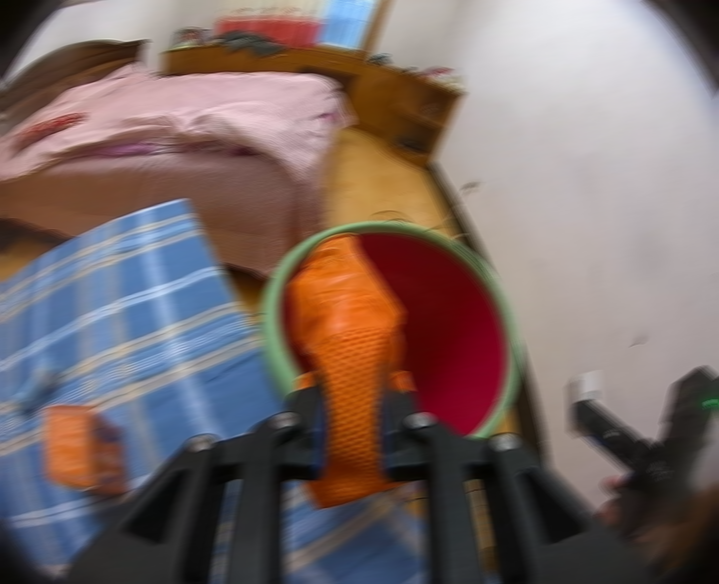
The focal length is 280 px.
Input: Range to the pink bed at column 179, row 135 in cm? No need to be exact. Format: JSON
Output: {"result_cm": 53}
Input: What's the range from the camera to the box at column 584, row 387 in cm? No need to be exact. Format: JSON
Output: {"result_cm": 14}
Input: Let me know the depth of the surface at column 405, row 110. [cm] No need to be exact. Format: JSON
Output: {"result_cm": 202}
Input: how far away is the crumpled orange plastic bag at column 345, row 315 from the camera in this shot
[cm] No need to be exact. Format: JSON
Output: {"result_cm": 11}
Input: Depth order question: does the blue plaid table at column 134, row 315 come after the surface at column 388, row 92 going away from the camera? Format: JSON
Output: {"result": false}
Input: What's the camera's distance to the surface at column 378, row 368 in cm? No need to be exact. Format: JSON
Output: {"result_cm": 10}
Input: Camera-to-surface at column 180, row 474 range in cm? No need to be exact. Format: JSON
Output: {"result_cm": 5}
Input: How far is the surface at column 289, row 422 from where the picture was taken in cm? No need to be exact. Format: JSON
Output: {"result_cm": 7}
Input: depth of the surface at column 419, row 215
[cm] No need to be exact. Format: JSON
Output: {"result_cm": 162}
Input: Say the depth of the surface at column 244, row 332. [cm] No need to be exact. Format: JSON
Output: {"result_cm": 21}
